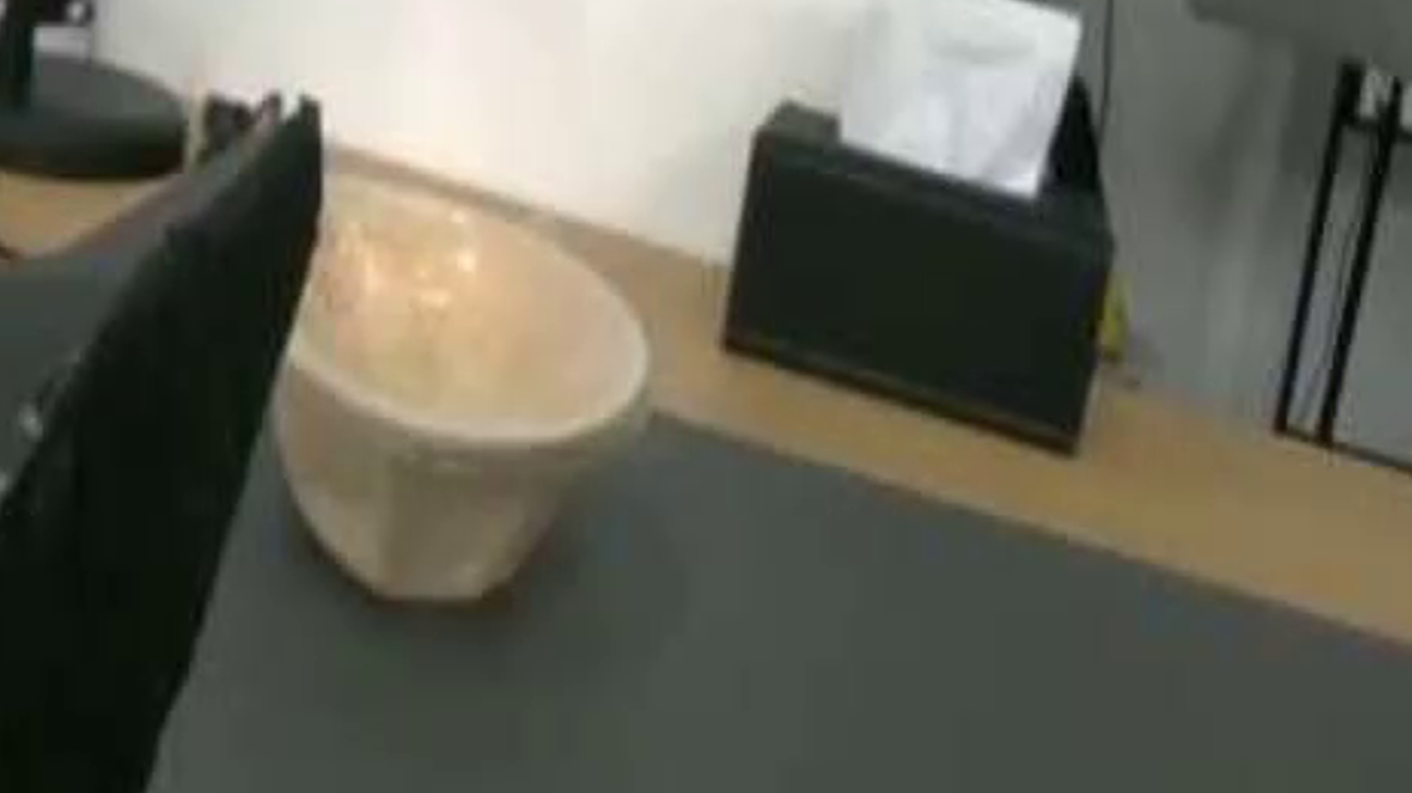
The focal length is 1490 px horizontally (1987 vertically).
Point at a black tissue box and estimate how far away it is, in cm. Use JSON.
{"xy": [892, 279], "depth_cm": 78.1}
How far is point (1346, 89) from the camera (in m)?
2.666
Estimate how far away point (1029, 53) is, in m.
0.843
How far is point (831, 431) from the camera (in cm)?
73.3
